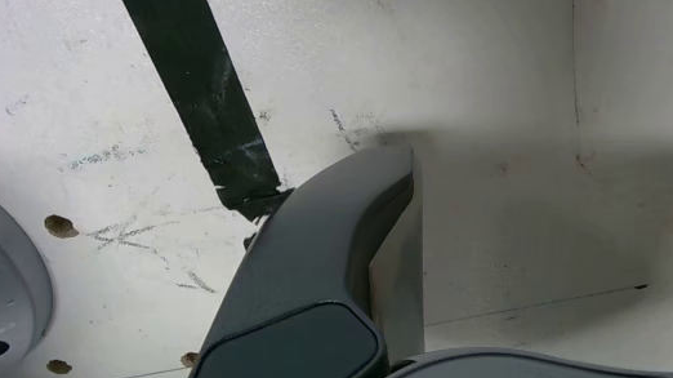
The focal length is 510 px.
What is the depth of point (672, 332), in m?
0.205
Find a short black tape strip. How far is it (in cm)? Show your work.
Pixel: (188, 62)
Edge pixels: (156, 70), (223, 42)
Span in the image = sqrt((223 - 156)**2 + (70 - 42)**2) = 73 px
Physical span ~ 2.0 cm
Distance = focal length * physical span / span in the image = 510 * 2.0 / 73 = 14.0 cm
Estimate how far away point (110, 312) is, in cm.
17.6
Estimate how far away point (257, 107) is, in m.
0.139
